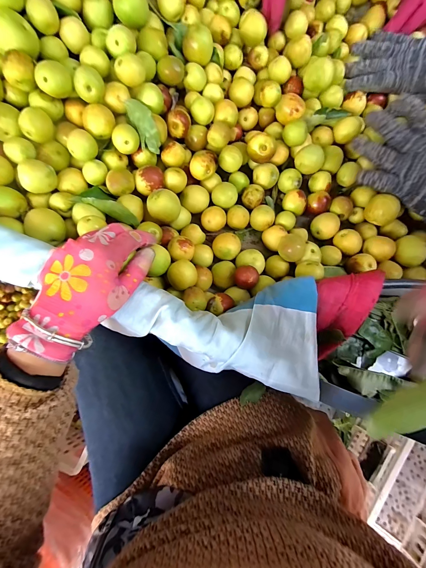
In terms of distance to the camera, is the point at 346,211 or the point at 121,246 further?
the point at 346,211

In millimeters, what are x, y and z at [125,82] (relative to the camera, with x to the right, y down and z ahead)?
(-106, -245, 319)

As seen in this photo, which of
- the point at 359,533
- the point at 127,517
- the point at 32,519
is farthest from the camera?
the point at 127,517

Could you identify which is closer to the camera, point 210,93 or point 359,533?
point 359,533

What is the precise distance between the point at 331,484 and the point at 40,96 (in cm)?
59.0

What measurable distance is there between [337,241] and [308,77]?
253 millimetres

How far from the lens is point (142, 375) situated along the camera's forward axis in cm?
38.3

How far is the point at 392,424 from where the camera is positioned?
192 mm

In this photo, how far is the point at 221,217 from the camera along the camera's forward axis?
1.195ft

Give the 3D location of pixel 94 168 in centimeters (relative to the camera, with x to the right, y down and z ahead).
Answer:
(-14.8, -14.5, 32.7)

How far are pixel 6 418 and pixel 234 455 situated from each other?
0.838 feet

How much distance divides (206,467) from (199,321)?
0.203 m

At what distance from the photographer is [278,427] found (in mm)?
370

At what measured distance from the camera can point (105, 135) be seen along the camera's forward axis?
32.7 cm

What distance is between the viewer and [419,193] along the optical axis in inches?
13.68

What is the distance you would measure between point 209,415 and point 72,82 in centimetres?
46.4

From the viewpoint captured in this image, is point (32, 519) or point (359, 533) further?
point (359, 533)

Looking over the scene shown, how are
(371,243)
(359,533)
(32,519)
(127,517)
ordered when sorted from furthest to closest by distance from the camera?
(371,243) → (127,517) → (359,533) → (32,519)

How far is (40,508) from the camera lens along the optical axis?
0.235 metres

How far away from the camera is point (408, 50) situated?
401 mm

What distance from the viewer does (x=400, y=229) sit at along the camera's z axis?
0.375 metres

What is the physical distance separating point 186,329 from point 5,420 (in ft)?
0.530

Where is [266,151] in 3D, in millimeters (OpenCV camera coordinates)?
(74, -183, 363)
